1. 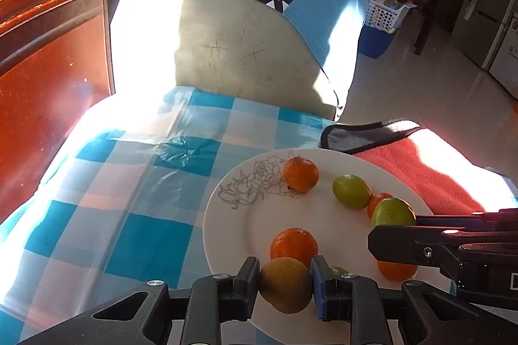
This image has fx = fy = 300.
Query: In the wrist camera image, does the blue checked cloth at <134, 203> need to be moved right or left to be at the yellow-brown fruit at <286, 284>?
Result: right
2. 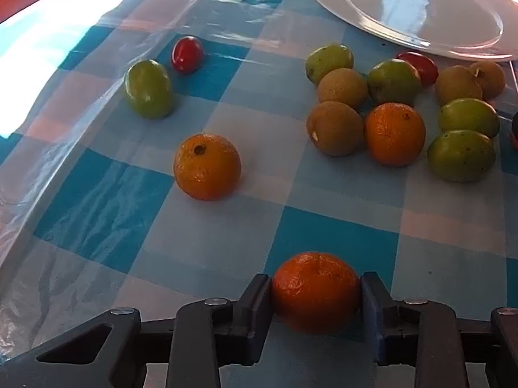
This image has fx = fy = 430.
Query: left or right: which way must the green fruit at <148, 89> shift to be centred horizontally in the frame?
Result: right
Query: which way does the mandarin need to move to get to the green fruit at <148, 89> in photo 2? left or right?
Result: left
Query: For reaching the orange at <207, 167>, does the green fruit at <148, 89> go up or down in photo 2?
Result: down
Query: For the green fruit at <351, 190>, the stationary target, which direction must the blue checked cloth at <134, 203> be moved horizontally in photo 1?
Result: right
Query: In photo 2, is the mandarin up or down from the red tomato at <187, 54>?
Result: down
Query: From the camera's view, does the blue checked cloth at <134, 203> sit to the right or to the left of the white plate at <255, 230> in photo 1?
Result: left
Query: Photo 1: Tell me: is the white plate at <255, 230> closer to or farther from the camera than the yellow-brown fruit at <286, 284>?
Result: farther
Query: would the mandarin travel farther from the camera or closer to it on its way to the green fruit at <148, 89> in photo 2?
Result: farther
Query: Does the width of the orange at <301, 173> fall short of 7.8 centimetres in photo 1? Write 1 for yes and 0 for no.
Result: 1
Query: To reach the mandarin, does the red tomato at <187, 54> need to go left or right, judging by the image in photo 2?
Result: right
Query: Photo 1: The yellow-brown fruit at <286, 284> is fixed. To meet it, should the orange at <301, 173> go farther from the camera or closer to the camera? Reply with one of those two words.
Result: closer
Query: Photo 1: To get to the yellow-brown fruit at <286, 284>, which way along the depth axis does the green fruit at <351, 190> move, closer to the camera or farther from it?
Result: closer
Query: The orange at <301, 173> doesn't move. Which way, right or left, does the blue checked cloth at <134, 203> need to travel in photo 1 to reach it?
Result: right
